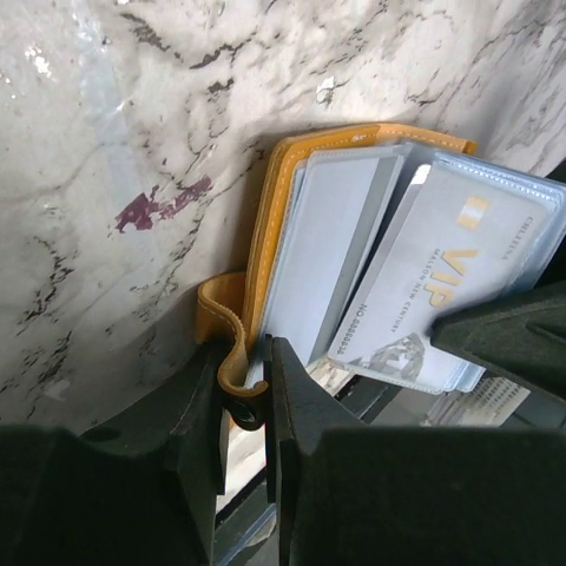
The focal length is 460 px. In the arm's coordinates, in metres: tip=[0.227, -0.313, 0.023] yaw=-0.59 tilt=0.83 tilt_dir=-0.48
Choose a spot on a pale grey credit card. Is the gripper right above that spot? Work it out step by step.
Pale grey credit card: pixel (460, 248)
Going straight down, the gripper lands at: (248, 347)
Gap right in the image: about 0.082 m
Gap up in the image: about 0.007 m
Image right, in the arm's axes = (cos(yaw), sin(yaw)) = (cos(-0.59), sin(-0.59)) = (0.831, -0.556)
Image up, in the arm's axes = (-sin(yaw), cos(yaw)) = (0.556, 0.831)
Move = gap right * image right + gap up * image up = 0.082 * (0.831, -0.556) + 0.007 * (0.556, 0.831) = (0.072, -0.040) m
Goal = tip + move = (0.227, -0.313) + (0.072, -0.040) = (0.299, -0.353) m
Length of the move = sqrt(0.072^2 + (-0.040)^2) = 0.082 m
Lined up (within 0.02 m)? 0.082 >= 0.02, so no
